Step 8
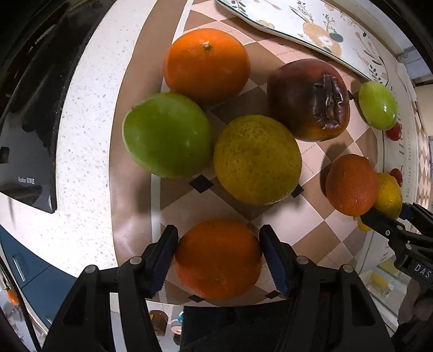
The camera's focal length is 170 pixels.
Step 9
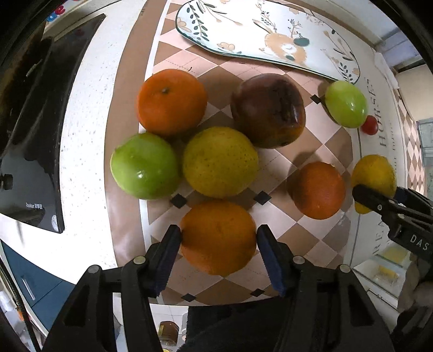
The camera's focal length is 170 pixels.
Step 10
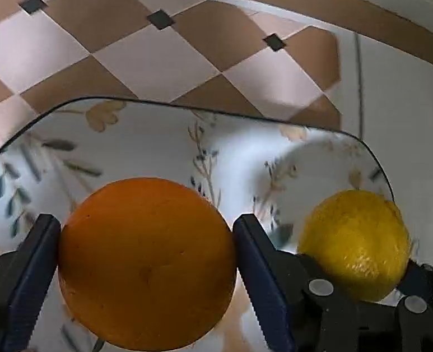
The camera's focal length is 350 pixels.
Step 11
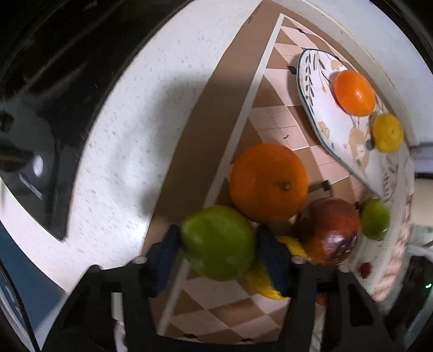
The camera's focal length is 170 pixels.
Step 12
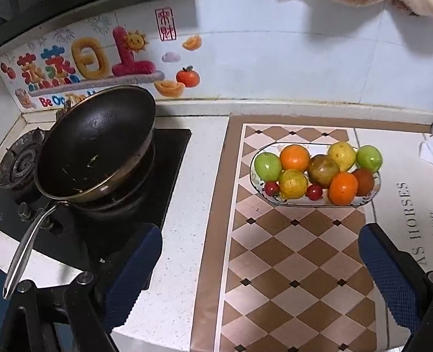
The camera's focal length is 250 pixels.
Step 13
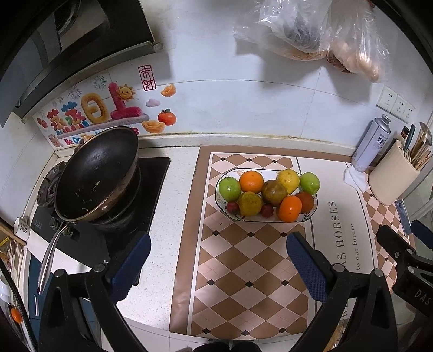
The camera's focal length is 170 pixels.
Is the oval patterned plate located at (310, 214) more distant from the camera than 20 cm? Yes.
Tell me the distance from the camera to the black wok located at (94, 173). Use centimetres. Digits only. 43
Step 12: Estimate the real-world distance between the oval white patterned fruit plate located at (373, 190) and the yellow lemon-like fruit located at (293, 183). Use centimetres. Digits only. 18
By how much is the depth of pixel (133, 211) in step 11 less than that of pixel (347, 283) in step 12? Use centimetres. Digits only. 23
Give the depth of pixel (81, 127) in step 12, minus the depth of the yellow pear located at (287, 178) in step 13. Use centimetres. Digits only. 17
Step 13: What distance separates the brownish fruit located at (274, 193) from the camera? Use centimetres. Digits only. 37
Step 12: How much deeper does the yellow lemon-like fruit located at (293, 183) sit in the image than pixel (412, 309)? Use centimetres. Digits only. 38
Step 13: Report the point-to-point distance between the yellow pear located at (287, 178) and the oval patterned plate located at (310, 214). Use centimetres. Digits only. 11
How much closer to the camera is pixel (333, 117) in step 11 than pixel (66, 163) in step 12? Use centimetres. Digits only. 37
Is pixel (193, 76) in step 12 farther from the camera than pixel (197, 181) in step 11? Yes.
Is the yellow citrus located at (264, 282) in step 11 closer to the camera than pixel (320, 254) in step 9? Yes.
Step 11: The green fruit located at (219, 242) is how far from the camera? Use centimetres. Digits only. 10
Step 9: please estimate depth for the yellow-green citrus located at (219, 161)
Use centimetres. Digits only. 11
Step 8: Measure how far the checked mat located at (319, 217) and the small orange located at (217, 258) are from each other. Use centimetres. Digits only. 12
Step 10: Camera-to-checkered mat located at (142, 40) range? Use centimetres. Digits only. 20
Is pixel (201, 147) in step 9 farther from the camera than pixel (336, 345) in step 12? No.
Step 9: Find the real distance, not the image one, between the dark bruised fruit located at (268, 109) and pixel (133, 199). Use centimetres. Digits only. 15
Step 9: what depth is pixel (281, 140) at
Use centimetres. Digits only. 12
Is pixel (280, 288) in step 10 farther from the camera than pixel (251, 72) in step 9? No.
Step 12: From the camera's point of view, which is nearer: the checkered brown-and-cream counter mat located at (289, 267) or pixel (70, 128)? checkered brown-and-cream counter mat located at (289, 267)
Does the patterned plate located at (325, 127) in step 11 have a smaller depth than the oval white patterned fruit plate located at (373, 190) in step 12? Yes.
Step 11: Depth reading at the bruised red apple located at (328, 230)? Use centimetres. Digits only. 11
